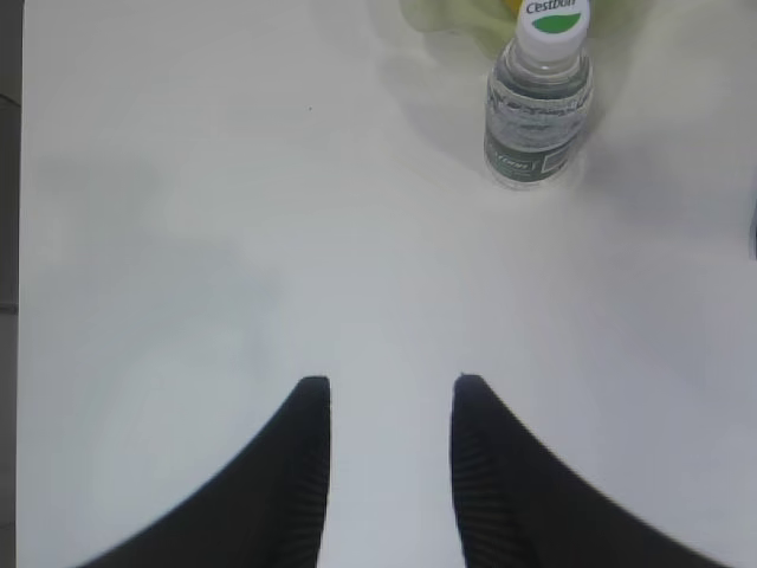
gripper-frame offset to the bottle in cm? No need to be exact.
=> 8 cm to the right, 5 cm up and 21 cm forward
